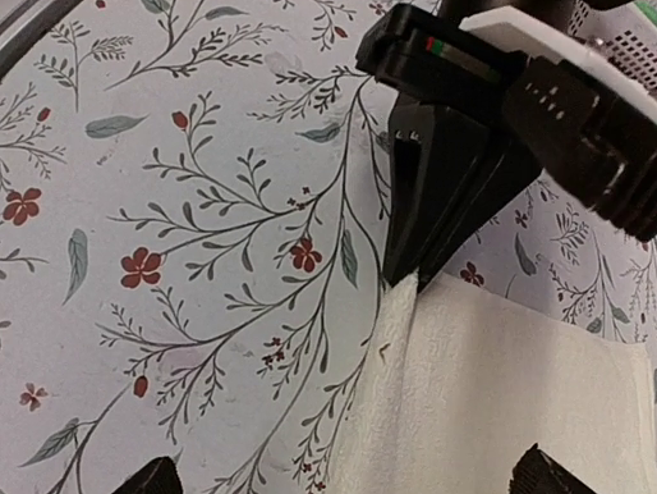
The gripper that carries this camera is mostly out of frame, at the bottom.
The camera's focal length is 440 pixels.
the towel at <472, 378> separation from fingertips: 12.4 centimeters
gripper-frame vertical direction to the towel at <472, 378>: down
